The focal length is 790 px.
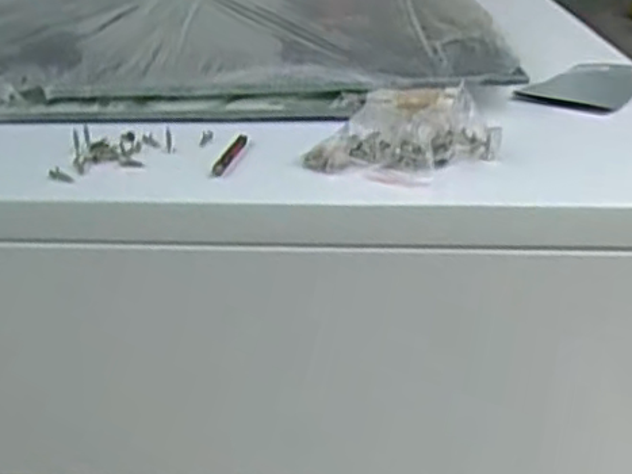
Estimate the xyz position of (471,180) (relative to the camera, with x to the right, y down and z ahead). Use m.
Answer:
(0.087, -0.031, 0.443)

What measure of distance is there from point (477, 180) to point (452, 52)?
0.186 metres

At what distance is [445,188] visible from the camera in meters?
0.432

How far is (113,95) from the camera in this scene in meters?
0.551

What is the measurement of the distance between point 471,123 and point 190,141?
0.173 meters

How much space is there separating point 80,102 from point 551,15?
51.4 cm

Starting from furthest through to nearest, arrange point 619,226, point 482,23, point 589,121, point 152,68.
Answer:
point 482,23, point 152,68, point 589,121, point 619,226

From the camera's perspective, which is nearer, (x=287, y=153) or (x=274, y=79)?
(x=287, y=153)

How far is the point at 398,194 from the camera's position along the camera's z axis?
425mm

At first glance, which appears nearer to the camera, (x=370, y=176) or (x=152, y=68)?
(x=370, y=176)

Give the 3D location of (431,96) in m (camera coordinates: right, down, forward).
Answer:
(0.076, -0.093, 0.528)

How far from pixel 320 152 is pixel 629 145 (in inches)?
7.29

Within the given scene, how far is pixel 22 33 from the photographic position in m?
0.715

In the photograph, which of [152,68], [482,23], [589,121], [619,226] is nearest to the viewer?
[619,226]

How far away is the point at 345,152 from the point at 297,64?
5.72 inches

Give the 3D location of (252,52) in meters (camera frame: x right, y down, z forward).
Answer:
(-0.049, -0.144, 0.613)

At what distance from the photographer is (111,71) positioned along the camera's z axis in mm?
587

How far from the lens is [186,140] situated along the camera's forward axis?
1.631 ft

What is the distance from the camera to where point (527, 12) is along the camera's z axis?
83.3cm

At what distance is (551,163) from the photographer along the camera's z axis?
46.3 centimetres

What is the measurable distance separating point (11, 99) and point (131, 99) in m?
0.084

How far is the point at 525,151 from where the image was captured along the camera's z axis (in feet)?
1.558

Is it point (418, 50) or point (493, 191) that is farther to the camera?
point (418, 50)
